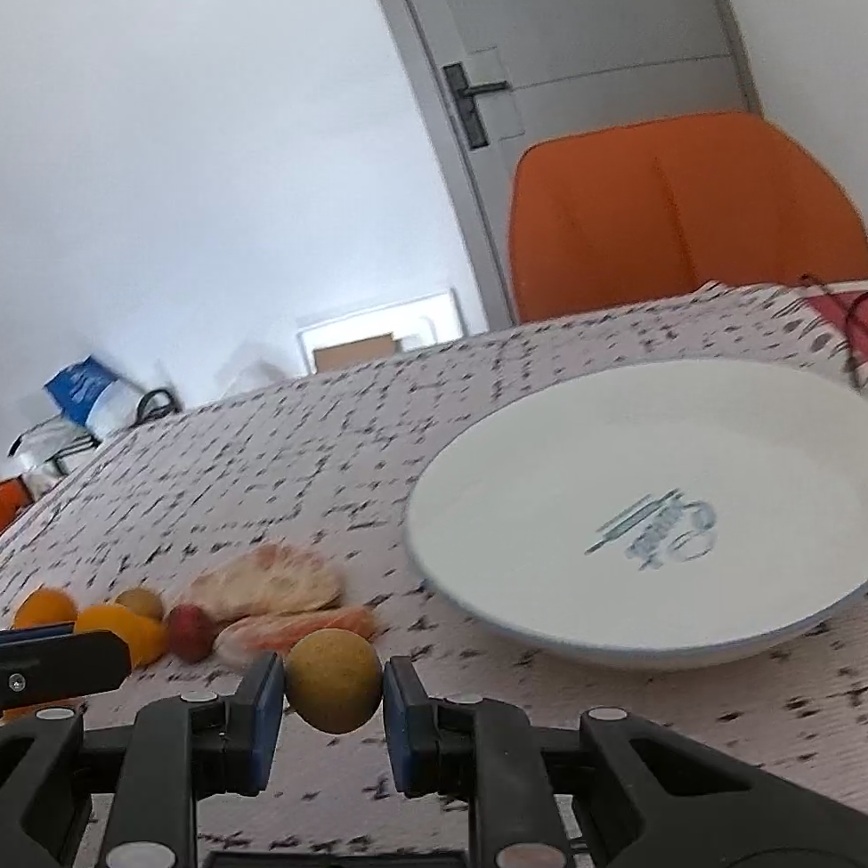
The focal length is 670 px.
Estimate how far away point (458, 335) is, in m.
1.734
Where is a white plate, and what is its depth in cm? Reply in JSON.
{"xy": [682, 514], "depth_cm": 25.0}
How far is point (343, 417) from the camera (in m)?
0.487
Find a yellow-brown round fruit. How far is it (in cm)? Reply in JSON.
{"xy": [336, 675], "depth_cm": 12.5}
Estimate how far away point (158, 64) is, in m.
1.531
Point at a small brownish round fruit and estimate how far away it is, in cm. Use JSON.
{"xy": [142, 603], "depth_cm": 31.6}
